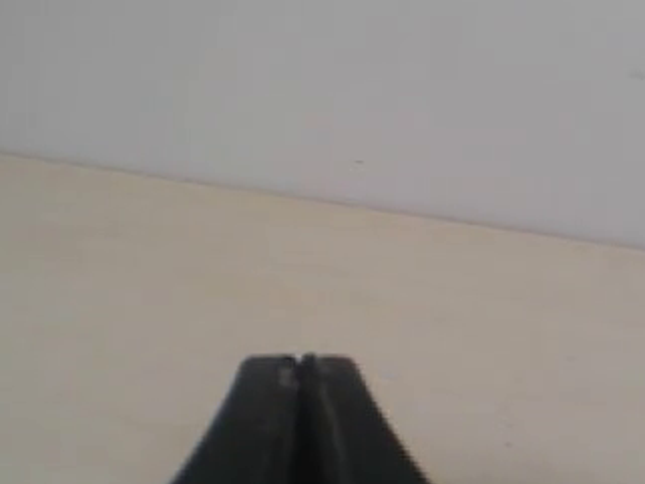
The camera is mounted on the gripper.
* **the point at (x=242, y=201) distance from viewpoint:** 27.4 inches
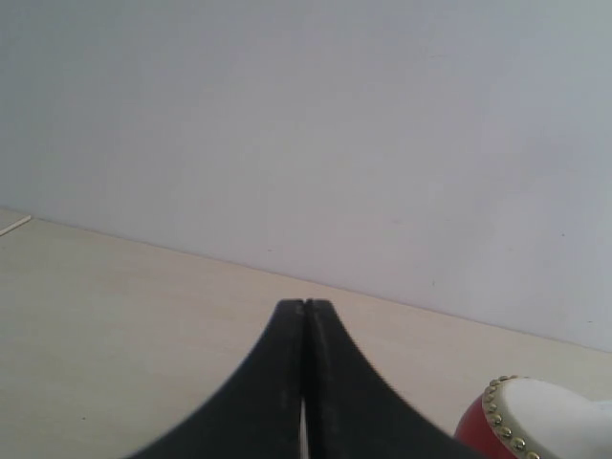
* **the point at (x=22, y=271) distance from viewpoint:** 22.1 inches
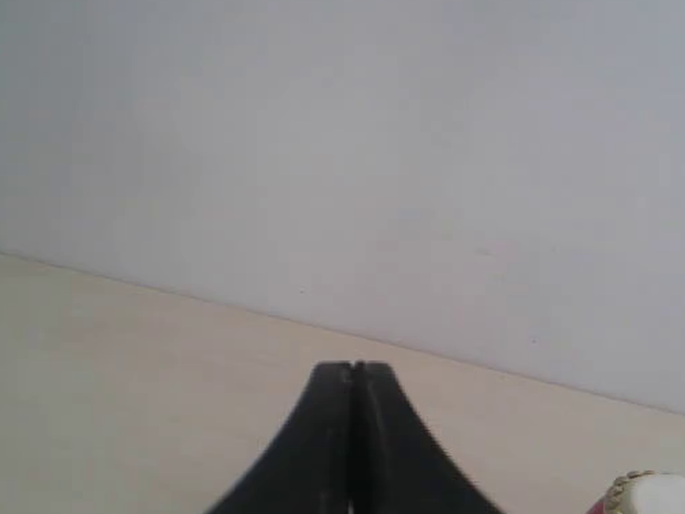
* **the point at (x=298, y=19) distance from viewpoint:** 23.0 inches
